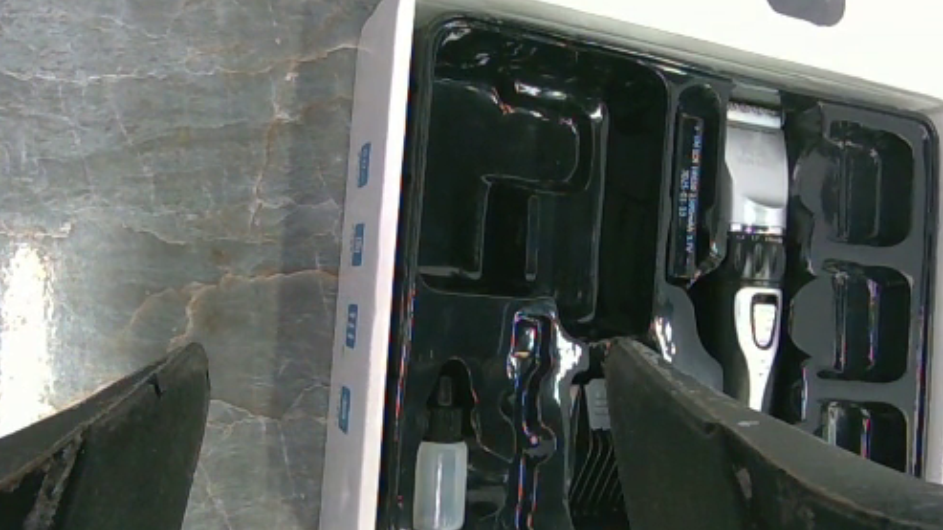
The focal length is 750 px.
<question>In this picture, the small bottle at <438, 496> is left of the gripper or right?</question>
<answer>The small bottle at <438, 496>? right.</answer>
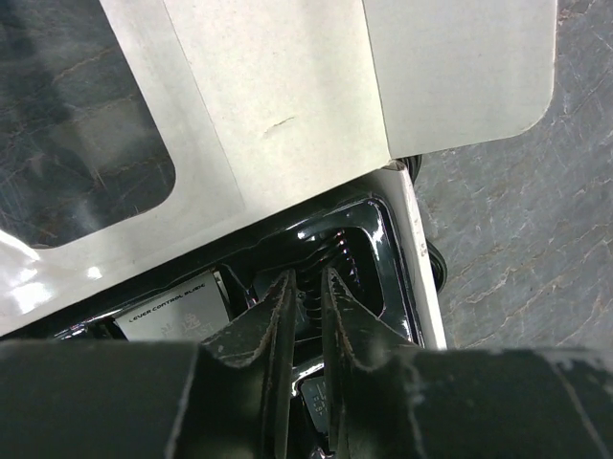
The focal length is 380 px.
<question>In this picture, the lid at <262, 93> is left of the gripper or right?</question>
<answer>The lid at <262, 93>? left.</answer>
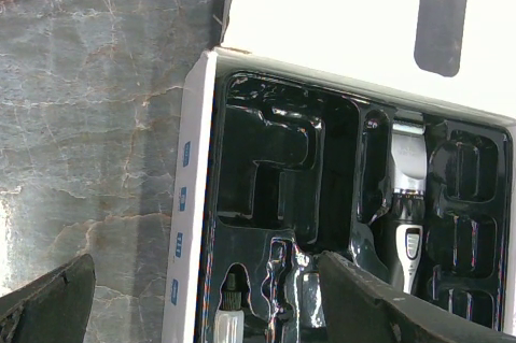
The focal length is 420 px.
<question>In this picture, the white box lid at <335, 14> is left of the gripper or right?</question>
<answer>The white box lid at <335, 14>? right.</answer>
